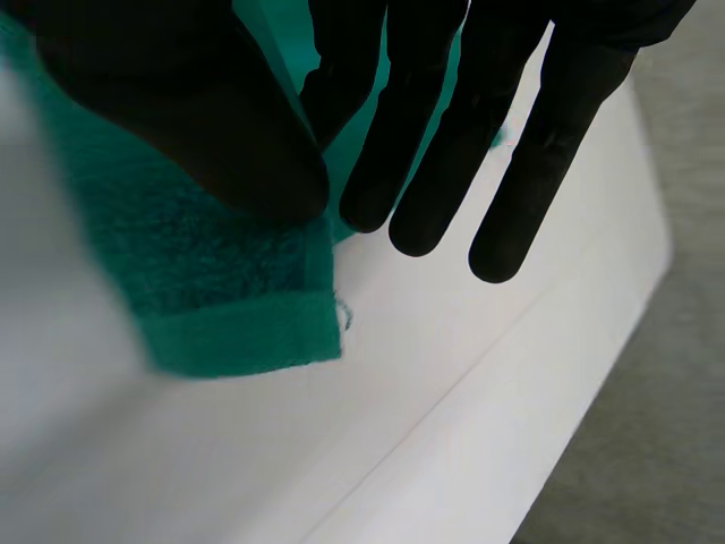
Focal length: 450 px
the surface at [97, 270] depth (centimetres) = 16.8
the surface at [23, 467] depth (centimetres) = 14.9
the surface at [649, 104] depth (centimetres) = 59.9
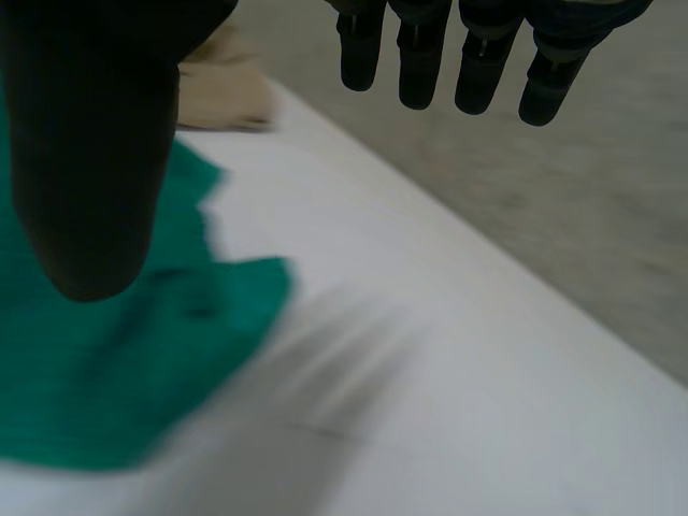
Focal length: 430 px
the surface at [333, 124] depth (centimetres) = 77.0
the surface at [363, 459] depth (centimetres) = 25.4
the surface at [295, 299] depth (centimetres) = 33.6
